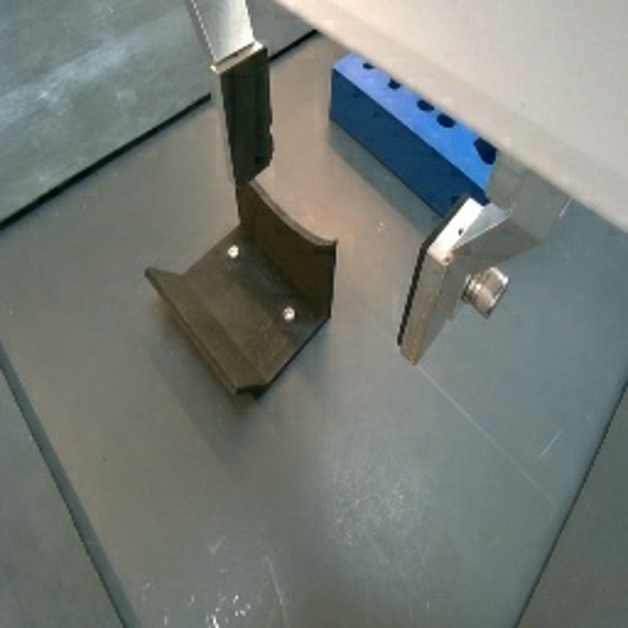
So is point (317, 79) further from the camera than 820 millimetres, would you say? Write 1 for yes and 0 for no. 0
From this vantage point, how far off is point (45, 592)? (Unit: mm) Leave out the unit. 222
I want to know how far point (229, 293) is from the camera. (Unit: mm) Leave out the unit. 347
depth check: point (413, 462) beyond point (253, 101)? Write 1 for yes and 0 for no. 1
How far does the camera sit from point (288, 172)? (Unit: mm) Leave out the unit. 429
